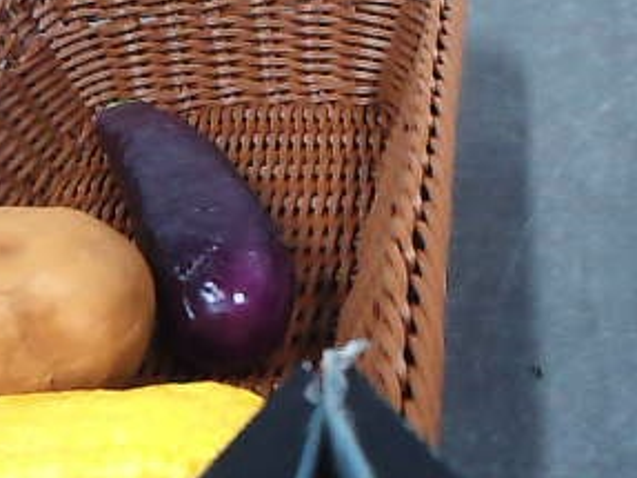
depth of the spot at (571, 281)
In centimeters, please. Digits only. 31.8
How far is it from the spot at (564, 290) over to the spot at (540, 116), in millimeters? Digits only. 104
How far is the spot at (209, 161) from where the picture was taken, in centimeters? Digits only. 31.6
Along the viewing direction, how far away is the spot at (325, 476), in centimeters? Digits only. 11.3
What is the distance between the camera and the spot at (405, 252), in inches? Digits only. 9.6
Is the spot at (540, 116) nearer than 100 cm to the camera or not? Yes.
